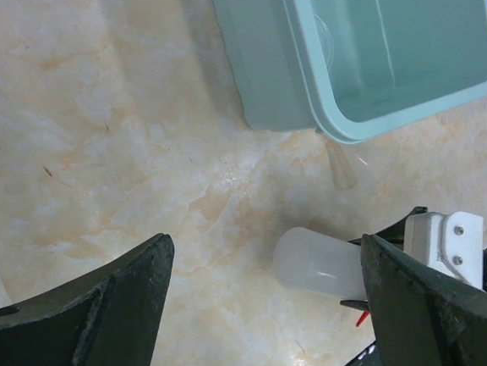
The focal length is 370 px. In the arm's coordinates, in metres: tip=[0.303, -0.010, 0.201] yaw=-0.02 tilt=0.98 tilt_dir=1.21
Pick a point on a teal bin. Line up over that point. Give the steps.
Teal bin: at (355, 63)
Going straight down, the gripper lands at: (167, 224)
Offset right in the image ~ 0.213 m
Offset up in the image ~ 0.181 m
Image right, in the arm's axes = (cos(yaw), sin(yaw)) = (cos(-0.02), sin(-0.02)) = (1.000, -0.020)
Image up, in the arm's axes = (-sin(yaw), cos(yaw)) = (0.020, 1.000)
Move = offset right * image right + offset up * image up = 0.213 * (1.000, -0.020) + 0.181 * (0.020, 1.000) = (0.217, 0.177) m
Target = tip + move = (0.303, -0.010) + (0.217, 0.177) = (0.520, 0.167) m
Length of the move = sqrt(0.217**2 + 0.177**2) = 0.280 m
Lined up already (within 0.02 m)? 0.280 >= 0.02, so no
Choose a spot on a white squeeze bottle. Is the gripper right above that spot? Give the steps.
White squeeze bottle: at (318, 263)
Going straight down, the gripper lands at: (167, 224)
Offset right in the image ~ 0.132 m
Offset up in the image ~ -0.037 m
Image right, in the arm's axes = (cos(yaw), sin(yaw)) = (cos(-0.02), sin(-0.02)) = (1.000, -0.020)
Image up, in the arm's axes = (-sin(yaw), cos(yaw)) = (0.020, 1.000)
Move = offset right * image right + offset up * image up = 0.132 * (1.000, -0.020) + (-0.037) * (0.020, 1.000) = (0.131, -0.040) m
Target = tip + move = (0.303, -0.010) + (0.131, -0.040) = (0.434, -0.050) m
Length of the move = sqrt(0.131**2 + (-0.040)**2) = 0.137 m
Lined up (within 0.02 m)? 0.137 >= 0.02, so no
